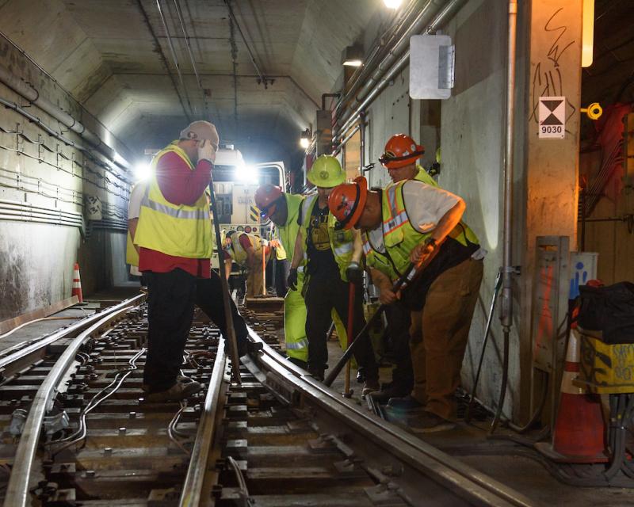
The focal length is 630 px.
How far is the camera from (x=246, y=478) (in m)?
2.76

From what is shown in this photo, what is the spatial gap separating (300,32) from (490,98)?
331 inches

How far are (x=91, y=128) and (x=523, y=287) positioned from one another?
14840 millimetres

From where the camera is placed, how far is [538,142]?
4082 millimetres

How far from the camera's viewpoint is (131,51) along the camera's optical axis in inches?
538

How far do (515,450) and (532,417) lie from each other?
362 mm

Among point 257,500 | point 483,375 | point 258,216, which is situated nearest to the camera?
point 257,500

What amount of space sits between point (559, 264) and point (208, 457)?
231 centimetres

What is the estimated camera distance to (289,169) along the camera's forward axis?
985 inches

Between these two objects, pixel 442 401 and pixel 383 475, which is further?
pixel 442 401

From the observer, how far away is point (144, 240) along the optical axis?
162 inches

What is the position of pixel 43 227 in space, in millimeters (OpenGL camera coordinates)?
(-5374, 507, -12312)

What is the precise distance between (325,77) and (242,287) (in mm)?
4760

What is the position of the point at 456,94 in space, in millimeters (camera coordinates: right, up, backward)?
(1211, 1375, -5414)

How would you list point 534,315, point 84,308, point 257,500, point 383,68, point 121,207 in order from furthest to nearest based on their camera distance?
1. point 121,207
2. point 84,308
3. point 383,68
4. point 534,315
5. point 257,500

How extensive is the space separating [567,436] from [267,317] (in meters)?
7.07

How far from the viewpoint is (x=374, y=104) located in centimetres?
909

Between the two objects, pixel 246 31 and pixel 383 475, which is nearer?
pixel 383 475

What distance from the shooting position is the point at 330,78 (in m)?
12.6

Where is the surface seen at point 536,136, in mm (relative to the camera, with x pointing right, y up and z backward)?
(1434, 762, -4078)

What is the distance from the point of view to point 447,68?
18.0 feet

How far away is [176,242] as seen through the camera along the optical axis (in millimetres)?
4145

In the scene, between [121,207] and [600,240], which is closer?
[600,240]
